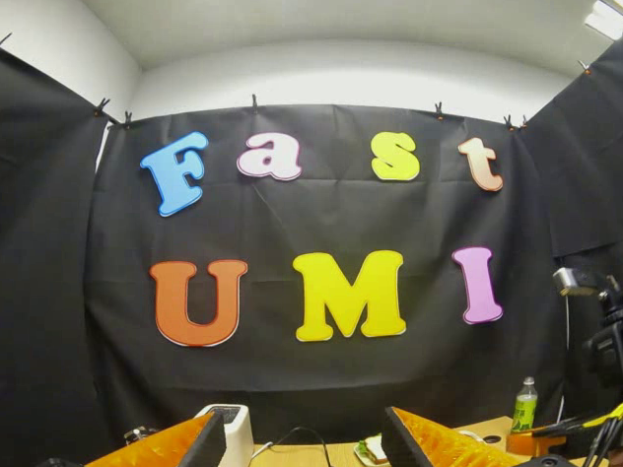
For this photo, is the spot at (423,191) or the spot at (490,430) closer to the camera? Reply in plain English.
In the comparison between the spot at (423,191) and the spot at (490,430), the closer to the camera is the spot at (490,430).
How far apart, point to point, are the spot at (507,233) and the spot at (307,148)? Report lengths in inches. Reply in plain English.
Measured point to point, the spot at (507,233) and the spot at (307,148) are 30.7 in apart.
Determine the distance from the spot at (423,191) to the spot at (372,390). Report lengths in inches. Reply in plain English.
distance from the spot at (423,191) to the spot at (372,390) is roughly 29.9 in
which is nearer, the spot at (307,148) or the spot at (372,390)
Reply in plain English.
In this photo, of the spot at (307,148) and the spot at (372,390), the one closer to the camera is the spot at (372,390).
